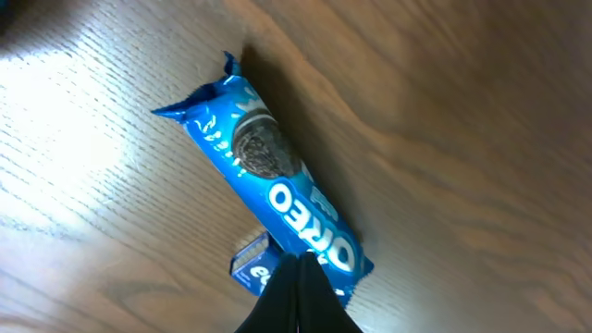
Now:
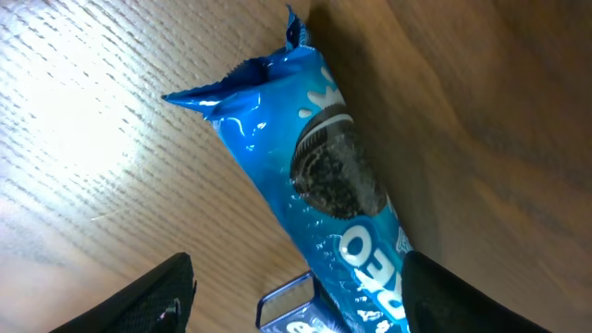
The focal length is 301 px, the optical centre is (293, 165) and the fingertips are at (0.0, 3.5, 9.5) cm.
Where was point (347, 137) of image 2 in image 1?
[265, 128]
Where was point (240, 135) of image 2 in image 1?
[199, 131]
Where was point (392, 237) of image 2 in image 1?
[307, 192]
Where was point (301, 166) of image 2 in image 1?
[237, 147]
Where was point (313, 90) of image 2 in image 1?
[239, 101]
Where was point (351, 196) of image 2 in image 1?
[272, 164]
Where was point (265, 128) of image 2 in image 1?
[213, 125]
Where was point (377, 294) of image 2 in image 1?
[301, 231]
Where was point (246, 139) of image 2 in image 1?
[203, 133]
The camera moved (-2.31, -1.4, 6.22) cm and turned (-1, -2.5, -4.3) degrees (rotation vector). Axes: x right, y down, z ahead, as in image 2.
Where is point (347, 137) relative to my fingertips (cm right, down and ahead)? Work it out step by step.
Same point in image 1: (265, 128)
Lens distortion: small
Without the rotation = (265, 128) rotated by (1, 2.5, 4.3) degrees = (281, 121)
Parallax in x = 281 - 347 = -66 px
Pixels from centre = 281 - 293 = -12 px
Depth = (focal length × move right - pixels from centre × move ahead) / parallax = (301 × (-2.31) - (-12) × 6.22) / (-66) = (-695.31 - (-74.64)) / (-66) = -620.67 / (-66) = 9.4 cm
Right of the camera = (x - centre x) × depth / focal length = (347 - 293) × 9.4 / 301 = 1.7 cm
Down from the camera = (y - centre y) × depth / focal length = (137 - 165) × 9.4 / 301 = -0.9 cm
Offset = (right, down, depth) - fingertips = (1.7, -0.9, 9.4) - (0.0, 3.5, 9.5) = (1.7, -4.4, -0.1) cm
Is that point where the fingertips would close? no
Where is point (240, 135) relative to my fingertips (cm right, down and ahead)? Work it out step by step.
Same point in image 1: (199, 131)
Lens distortion: small
Without the rotation = (199, 131) rotated by (1, 2.5, 4.3) degrees = (216, 120)
Parallax in x = 216 - 240 = -24 px
Pixels from centre = 216 - 293 = -77 px
Depth = (focal length × move right - pixels from centre × move ahead) / parallax = (301 × (-2.31) - (-77) × 6.22) / (-24) = (-695.31 - (-478.94)) / (-24) = -216.37 / (-24) = 9.0 cm
Right of the camera = (x - centre x) × depth / focal length = (240 - 293) × 9.0 / 301 = -1.6 cm
Down from the camera = (y - centre y) × depth / focal length = (135 - 165) × 9.0 / 301 = -0.9 cm
Offset = (right, down, depth) - fingertips = (-1.6, -0.9, 9.0) - (0.0, 3.5, 9.5) = (-1.6, -4.4, -0.5) cm
Is that point where the fingertips would close? no
